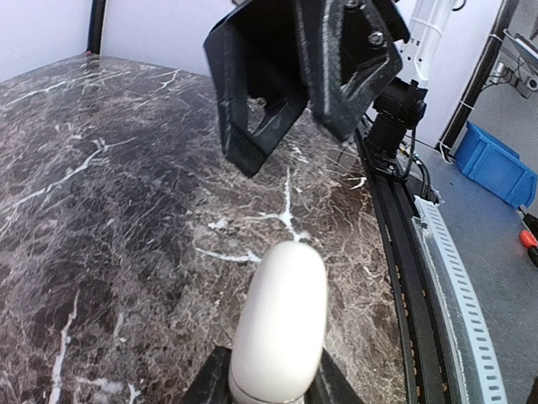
(1) how much do i slide the jaws over and up or down so they're lined up on the case seen at (282,320)
Report lengths in mm. Spell it out.
Solution: right by two millimetres, up by thirty-five millimetres
